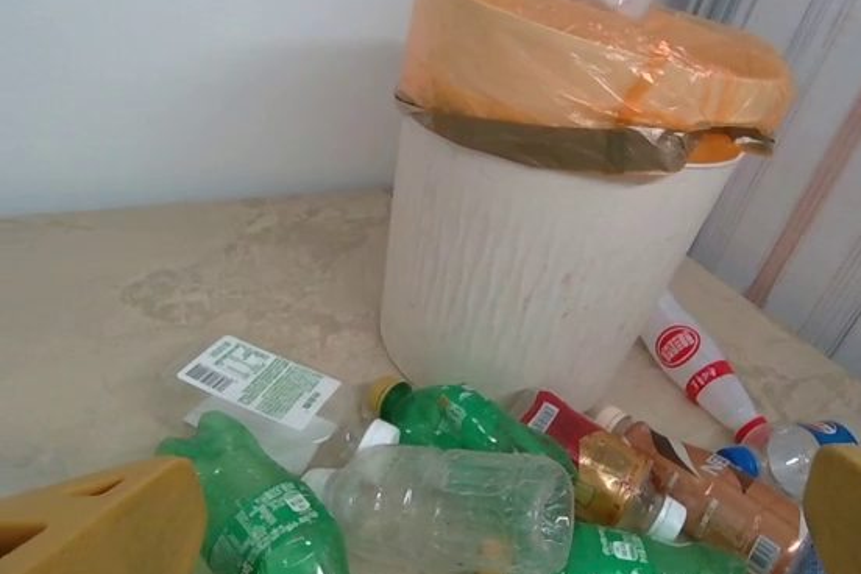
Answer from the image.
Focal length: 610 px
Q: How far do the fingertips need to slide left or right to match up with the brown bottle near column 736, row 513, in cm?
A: Right 15.9 centimeters
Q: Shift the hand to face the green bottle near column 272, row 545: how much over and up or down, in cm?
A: Left 11.0 centimeters, down 18.5 centimeters
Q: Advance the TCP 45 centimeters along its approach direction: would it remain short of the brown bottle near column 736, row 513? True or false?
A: False
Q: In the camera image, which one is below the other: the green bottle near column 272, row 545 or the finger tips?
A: The green bottle near column 272, row 545
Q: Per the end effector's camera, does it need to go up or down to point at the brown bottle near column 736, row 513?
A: Down
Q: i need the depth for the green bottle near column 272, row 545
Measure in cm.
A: 29.6 centimeters
